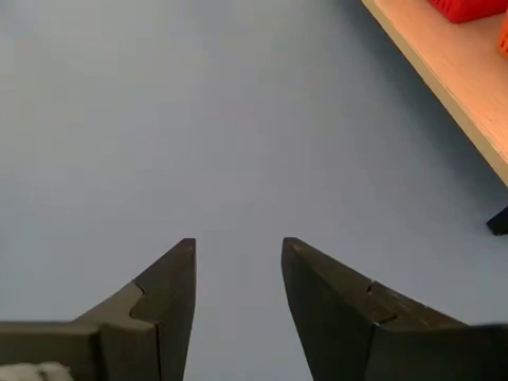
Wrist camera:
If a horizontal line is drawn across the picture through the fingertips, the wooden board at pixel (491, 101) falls above it.
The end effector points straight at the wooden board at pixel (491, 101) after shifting 0.202 m right and 0.031 m up.
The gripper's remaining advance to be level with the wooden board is 0.164 m.
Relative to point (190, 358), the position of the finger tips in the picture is higher.
